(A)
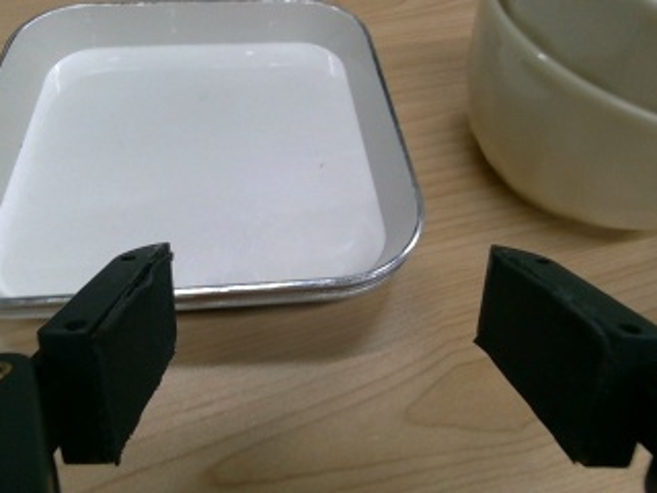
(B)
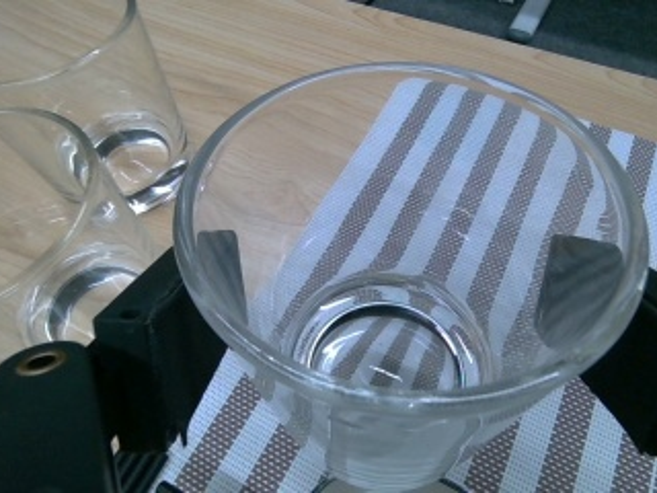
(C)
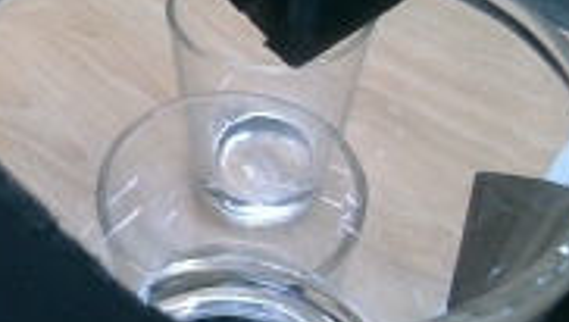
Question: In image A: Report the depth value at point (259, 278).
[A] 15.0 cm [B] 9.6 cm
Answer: A

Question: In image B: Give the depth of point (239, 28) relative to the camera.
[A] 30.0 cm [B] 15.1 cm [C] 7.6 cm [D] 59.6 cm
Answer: A

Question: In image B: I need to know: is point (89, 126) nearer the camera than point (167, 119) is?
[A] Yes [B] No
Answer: A

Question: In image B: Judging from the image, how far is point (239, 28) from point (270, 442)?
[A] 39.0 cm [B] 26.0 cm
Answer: B

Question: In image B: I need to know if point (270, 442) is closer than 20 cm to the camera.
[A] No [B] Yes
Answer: B

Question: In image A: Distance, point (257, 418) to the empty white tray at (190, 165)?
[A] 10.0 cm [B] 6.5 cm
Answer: A

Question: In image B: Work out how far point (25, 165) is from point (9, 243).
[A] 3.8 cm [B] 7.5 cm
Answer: A

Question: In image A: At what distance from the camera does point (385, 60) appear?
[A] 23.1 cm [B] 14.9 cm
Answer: A

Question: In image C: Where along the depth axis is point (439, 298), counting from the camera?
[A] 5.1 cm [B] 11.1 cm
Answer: B

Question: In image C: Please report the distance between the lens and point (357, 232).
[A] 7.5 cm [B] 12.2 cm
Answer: B

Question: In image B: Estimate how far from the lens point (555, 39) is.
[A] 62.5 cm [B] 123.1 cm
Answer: B

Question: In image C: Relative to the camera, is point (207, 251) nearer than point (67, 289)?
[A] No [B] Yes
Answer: A

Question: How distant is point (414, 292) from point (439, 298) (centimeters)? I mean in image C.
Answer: 0.7 cm.

